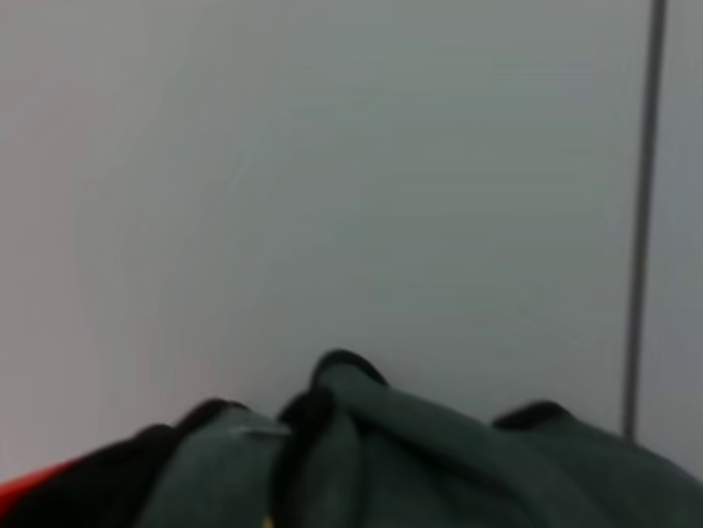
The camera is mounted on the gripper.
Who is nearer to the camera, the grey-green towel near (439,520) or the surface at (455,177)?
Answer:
grey-green towel near (439,520)
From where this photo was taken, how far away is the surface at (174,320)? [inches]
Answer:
15.4
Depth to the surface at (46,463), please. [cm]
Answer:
43.9
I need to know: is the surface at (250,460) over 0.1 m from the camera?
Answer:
yes
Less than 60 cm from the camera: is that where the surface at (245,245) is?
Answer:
yes
